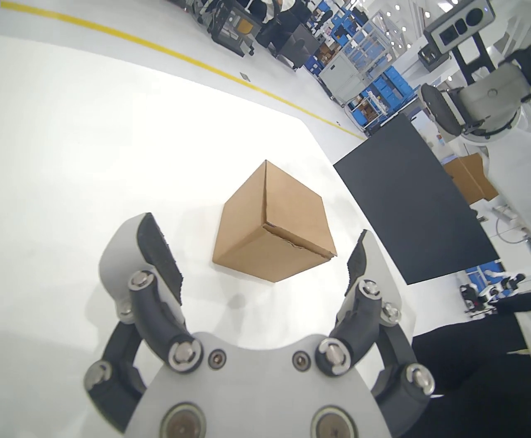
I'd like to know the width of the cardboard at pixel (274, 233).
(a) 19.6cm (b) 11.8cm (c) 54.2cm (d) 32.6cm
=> b
